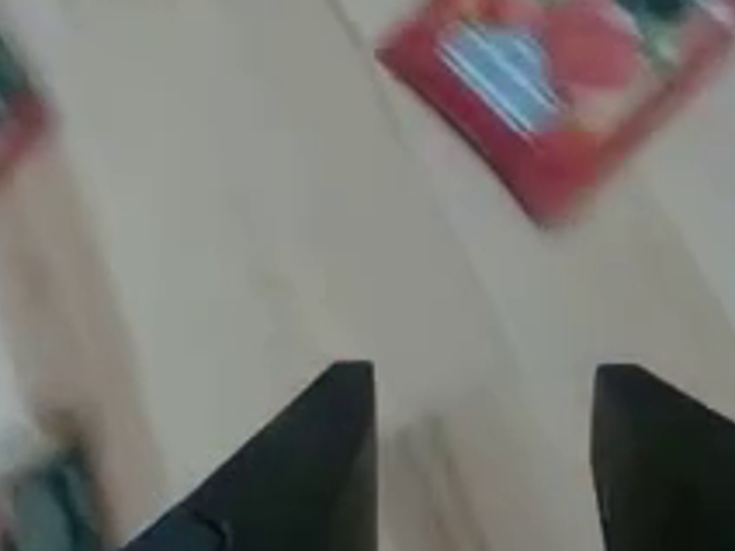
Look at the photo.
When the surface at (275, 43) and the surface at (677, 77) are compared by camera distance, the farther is the surface at (275, 43).
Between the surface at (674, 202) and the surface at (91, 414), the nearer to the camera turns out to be the surface at (674, 202).
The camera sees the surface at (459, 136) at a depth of 10 inches.
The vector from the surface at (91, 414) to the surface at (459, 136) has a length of 5 inches.
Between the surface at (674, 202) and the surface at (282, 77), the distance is 4 inches.
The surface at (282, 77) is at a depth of 11 inches.
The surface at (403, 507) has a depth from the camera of 10 inches.
